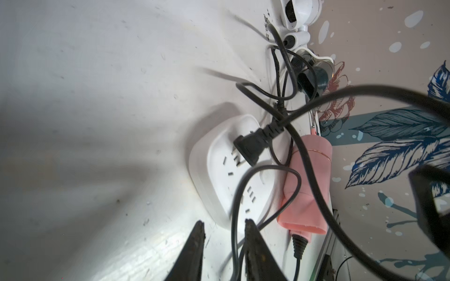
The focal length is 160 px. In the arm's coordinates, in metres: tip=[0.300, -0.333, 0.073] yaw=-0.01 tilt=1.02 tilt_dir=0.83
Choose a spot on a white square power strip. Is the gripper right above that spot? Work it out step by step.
White square power strip: pixel (218, 165)
Going straight down, the gripper lands at: (174, 212)
Gap right in the image ≈ 0.019 m
Gap up in the image ≈ 0.035 m
Image right, in the arm's axes = (cos(yaw), sin(yaw)) = (cos(-0.01), sin(-0.01)) = (1.000, -0.010)
Image up, in the arm's axes = (-sin(yaw), cos(yaw)) = (0.010, 1.000)
Move = gap right × image right + gap up × image up = 0.019 × (1.000, -0.010) + 0.035 × (0.010, 1.000) = (0.019, 0.035) m
New position = tip + move = (0.300, -0.333) + (0.019, 0.035) = (0.319, -0.298) m
Length of the move = √(0.019² + 0.035²) = 0.040 m
Lined up (within 0.02 m)? 0.040 ≥ 0.02, so no
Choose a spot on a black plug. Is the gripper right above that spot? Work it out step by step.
Black plug: pixel (250, 144)
Going straight down, the gripper lands at: (174, 212)
Gap right in the image ≈ 0.034 m
Gap up in the image ≈ 0.051 m
Image right, in the arm's axes = (cos(yaw), sin(yaw)) = (cos(-0.01), sin(-0.01)) = (1.000, -0.010)
Image up, in the arm's axes = (-sin(yaw), cos(yaw)) = (0.010, 1.000)
Move = gap right × image right + gap up × image up = 0.034 × (1.000, -0.010) + 0.051 × (0.010, 1.000) = (0.035, 0.051) m
New position = tip + move = (0.300, -0.333) + (0.035, 0.051) = (0.335, -0.282) m
Length of the move = √(0.035² + 0.051²) = 0.062 m
Lined up (within 0.02 m)? 0.062 ≥ 0.02, so no
